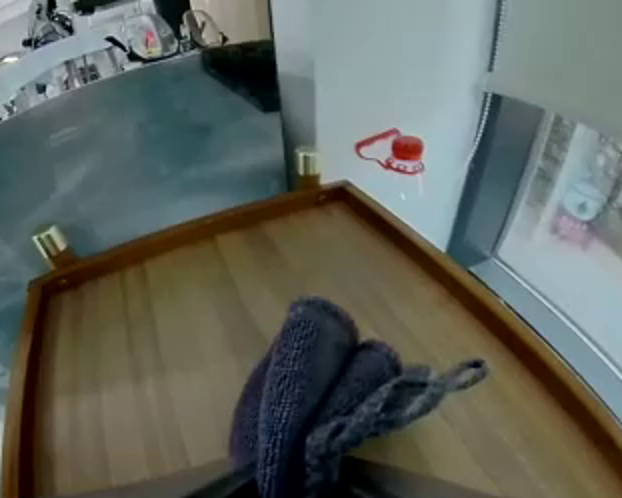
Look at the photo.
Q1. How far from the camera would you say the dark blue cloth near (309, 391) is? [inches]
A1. ~3.2 in

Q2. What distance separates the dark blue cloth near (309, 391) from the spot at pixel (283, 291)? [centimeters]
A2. ~12.1 cm

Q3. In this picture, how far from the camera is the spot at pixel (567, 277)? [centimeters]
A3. ~52.5 cm

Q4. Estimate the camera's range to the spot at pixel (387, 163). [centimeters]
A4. ~31.5 cm

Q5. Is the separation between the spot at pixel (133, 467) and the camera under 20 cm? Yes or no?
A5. Yes

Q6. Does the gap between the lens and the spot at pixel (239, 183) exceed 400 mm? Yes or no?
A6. No

